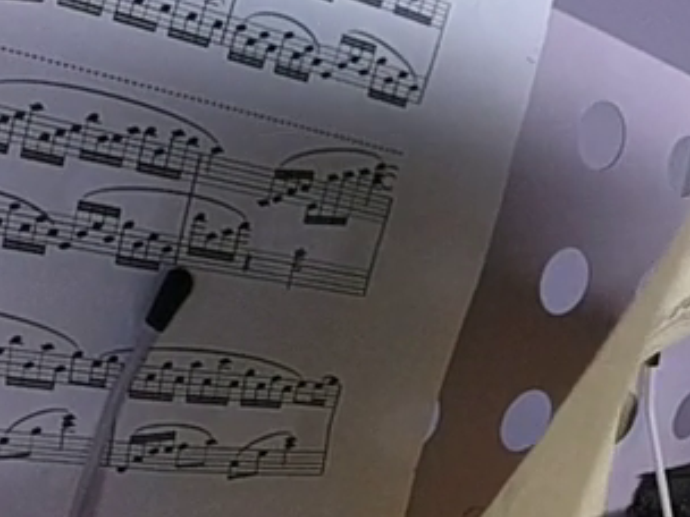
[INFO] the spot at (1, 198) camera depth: 0.143 m
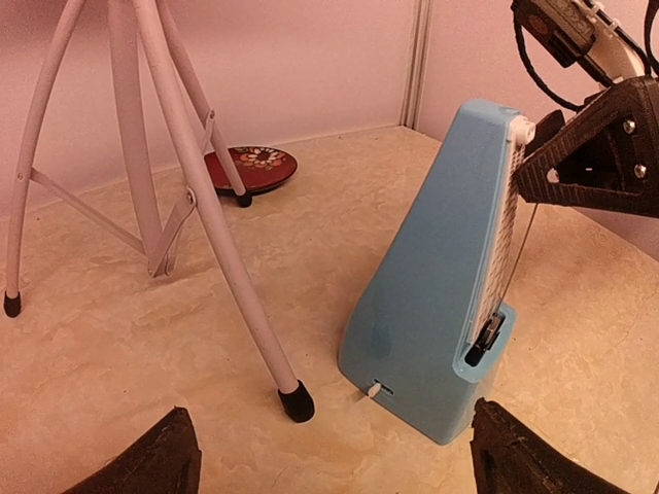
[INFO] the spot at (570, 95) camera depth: 0.519 m
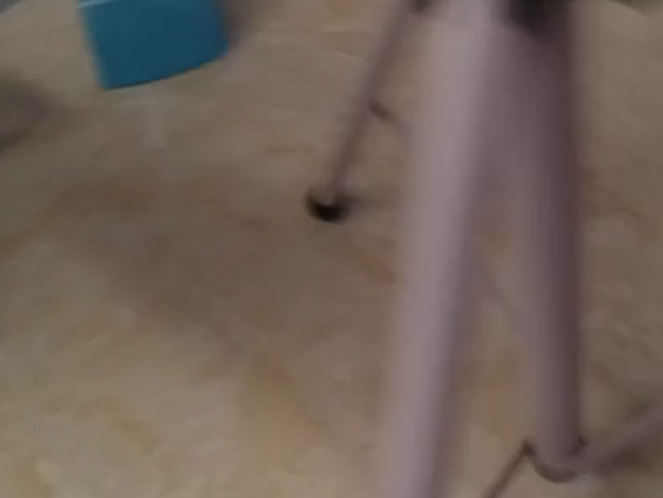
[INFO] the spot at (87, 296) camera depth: 0.474 m
